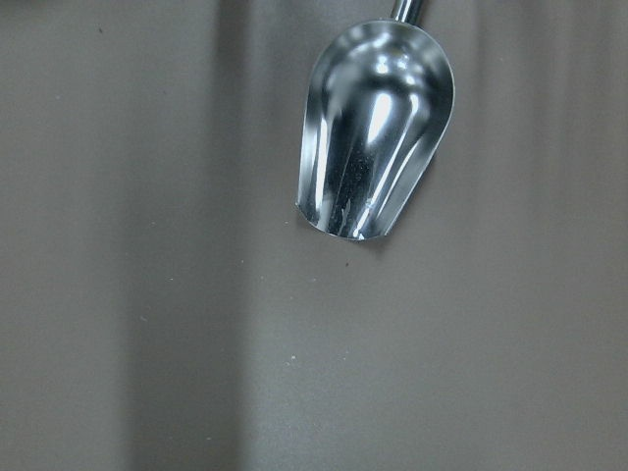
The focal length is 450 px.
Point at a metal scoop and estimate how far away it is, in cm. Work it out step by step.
Location: (380, 98)
Endpoints: (306, 106), (444, 129)
Span in the image = sqrt((444 - 306)^2 + (129 - 106)^2) = 140 px
Real span ≈ 9.6 cm
Distance from the camera = focal length * real span / span in the image = 450 * 9.6 / 140 = 30.9 cm
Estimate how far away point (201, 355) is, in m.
0.338
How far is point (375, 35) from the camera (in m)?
0.292
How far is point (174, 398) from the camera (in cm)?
33.7
